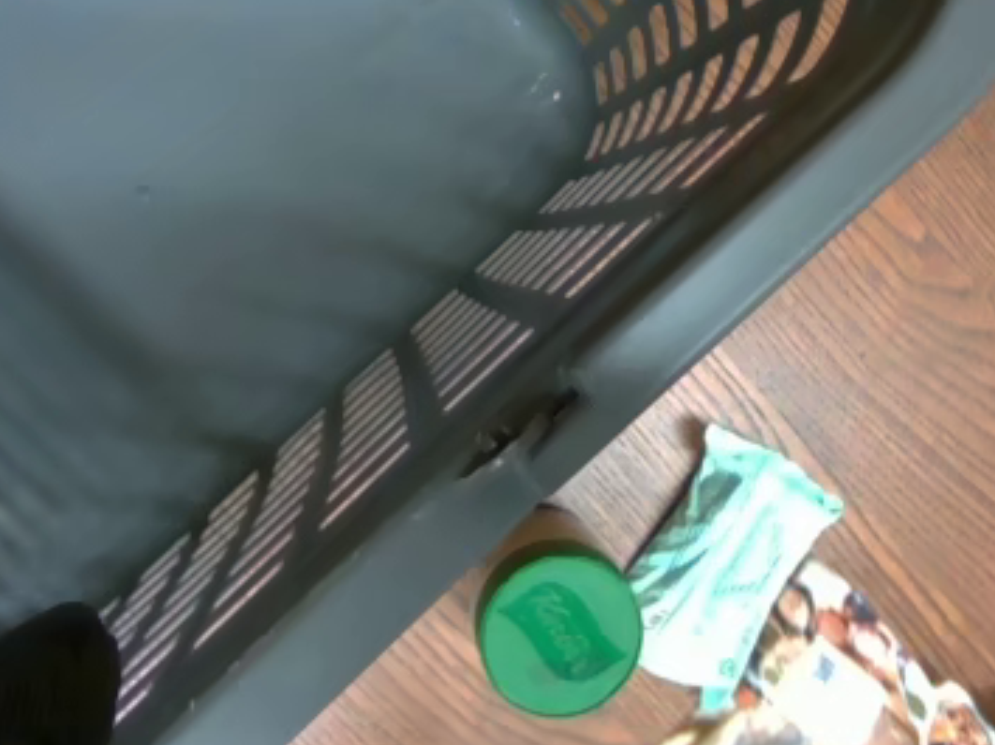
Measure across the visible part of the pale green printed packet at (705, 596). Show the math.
Actual size ≈ 12.0 cm
Edges: (662, 675), (783, 456)
Size in pixels = √((783 - 662)² + (675 - 456)²) = 250 px
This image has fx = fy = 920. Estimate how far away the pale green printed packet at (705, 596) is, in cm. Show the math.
Depth = focal length · actual size / size in pixels = 920 · 12.0 / 250 = 44.2 cm
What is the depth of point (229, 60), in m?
0.403
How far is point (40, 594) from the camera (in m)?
0.398
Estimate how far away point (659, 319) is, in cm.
16.5
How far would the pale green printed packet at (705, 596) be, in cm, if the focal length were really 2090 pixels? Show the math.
Depth = focal length · actual size / size in pixels = 2090 · 12.0 / 250 = 100.3 cm
